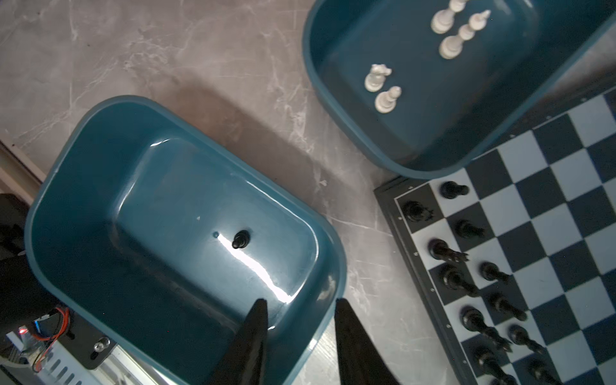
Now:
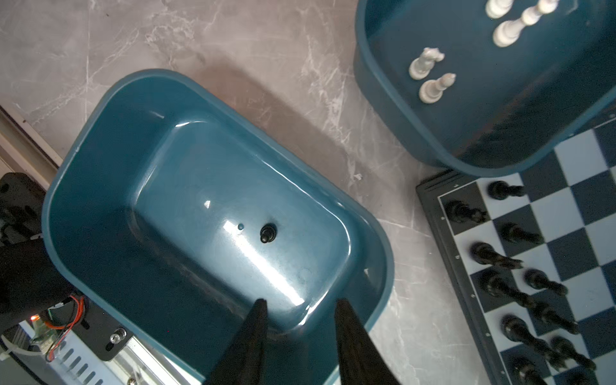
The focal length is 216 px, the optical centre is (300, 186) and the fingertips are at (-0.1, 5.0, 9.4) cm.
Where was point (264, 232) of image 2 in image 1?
[236, 238]
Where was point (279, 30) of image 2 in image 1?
[245, 52]
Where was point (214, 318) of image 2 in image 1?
[193, 323]
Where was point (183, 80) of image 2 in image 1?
[151, 105]
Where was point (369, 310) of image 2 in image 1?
[326, 308]
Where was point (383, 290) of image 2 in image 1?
[337, 288]
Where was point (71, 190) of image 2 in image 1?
[52, 208]
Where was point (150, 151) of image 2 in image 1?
[128, 169]
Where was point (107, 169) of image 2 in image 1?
[87, 187]
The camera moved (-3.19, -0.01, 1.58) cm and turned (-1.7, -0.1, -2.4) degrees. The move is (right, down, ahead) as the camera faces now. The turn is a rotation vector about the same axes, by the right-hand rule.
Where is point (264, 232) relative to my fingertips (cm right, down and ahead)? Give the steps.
Match in image 1: (236, 238)
Lens distortion: small
Without the rotation = (236, 238) rotated by (1.7, 0.1, 2.4) degrees = (235, 229)
Parallax in x = 235 - 264 = -29 px
Pixels from centre = 235 - 300 = -65 px
Depth = (focal length * move right - pixels from centre * move ahead) / parallax = (216 * (-3.19) - (-65) * 1.58) / (-29) = (-689.04 - (-102.7)) / (-29) = -586.34 / (-29) = 20.2 cm
Right of the camera ≈ -3.4 cm
Down from the camera ≈ 4.0 cm
Offset = (right, down, depth) - fingertips = (-3.4, 4.0, 20.2) - (-0.1, 5.0, 9.4) = (-3.3, -1.0, 10.8) cm
If I closed now, would that point be between the fingertips? no
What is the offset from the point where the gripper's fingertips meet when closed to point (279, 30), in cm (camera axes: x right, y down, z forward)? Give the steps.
Match in image 1: (245, 52)
Lens distortion: small
Without the rotation = (245, 52) rotated by (1.7, 0.1, 2.4) degrees = (250, 41)
Parallax in x = 250 - 279 = -29 px
Pixels from centre = 250 - 300 = -50 px
Depth = (focal length * move right - pixels from centre * move ahead) / parallax = (216 * (-3.19) - (-50) * 1.58) / (-29) = (-689.04 - (-79)) / (-29) = -610.04 / (-29) = 21.0 cm
Right of the camera ≈ -2.0 cm
Down from the camera ≈ -14.2 cm
Offset = (right, down, depth) - fingertips = (-2.0, -14.2, 21.0) - (-0.1, 5.0, 9.4) = (-1.9, -19.2, 11.6) cm
If I closed now, would that point be between the fingertips? no
